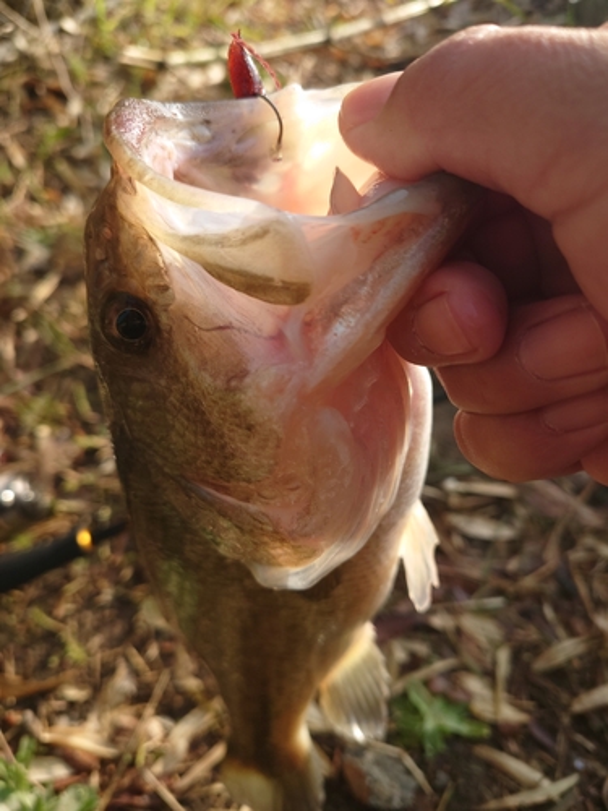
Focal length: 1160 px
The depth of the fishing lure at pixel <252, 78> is 0.22 m.
